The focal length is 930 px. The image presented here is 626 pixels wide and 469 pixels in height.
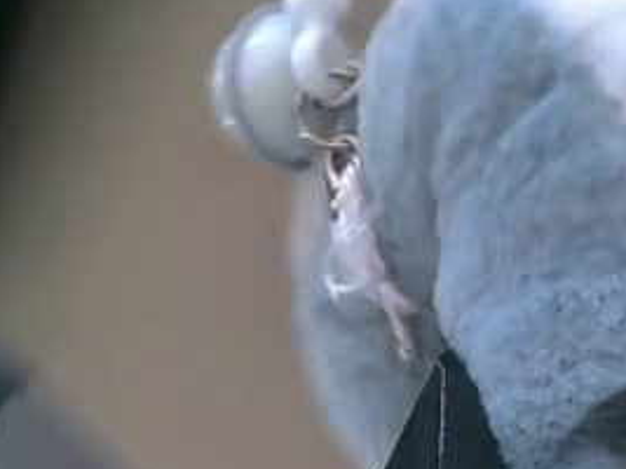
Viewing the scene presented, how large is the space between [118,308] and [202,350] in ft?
0.054

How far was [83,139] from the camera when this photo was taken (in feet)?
0.519

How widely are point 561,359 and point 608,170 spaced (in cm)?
1.8

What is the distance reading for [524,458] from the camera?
0.084 meters

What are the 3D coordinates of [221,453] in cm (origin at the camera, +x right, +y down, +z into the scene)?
(-1.5, 3.6, 15.3)

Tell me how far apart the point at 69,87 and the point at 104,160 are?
1.3cm

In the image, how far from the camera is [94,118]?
0.157m

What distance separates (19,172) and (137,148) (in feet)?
0.074

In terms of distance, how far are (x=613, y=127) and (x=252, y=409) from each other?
0.084 metres

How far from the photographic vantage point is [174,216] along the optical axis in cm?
15.3

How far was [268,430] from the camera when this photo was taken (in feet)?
0.488

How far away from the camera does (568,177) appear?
0.086m

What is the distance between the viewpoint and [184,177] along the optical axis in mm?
152

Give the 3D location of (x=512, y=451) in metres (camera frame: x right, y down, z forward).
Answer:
(0.019, 0.021, 0.085)

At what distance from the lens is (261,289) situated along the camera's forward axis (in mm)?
148

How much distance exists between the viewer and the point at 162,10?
0.152m

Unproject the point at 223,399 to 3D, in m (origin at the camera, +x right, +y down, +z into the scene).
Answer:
(-0.014, 0.027, 0.152)
